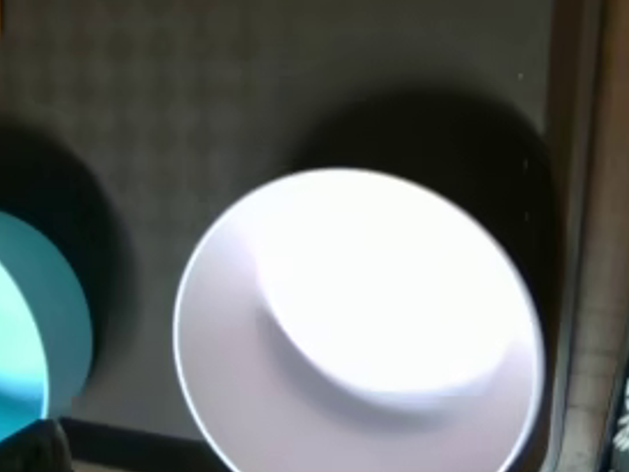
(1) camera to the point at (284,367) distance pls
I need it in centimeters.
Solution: around 29 centimeters
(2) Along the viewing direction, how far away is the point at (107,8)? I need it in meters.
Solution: around 0.29 meters
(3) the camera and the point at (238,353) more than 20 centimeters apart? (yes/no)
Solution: yes
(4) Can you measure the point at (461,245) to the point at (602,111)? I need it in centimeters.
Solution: around 6 centimeters
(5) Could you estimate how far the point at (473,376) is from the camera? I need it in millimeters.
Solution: around 262 millimeters
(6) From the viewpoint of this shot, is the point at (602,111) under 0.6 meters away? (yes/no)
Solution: yes
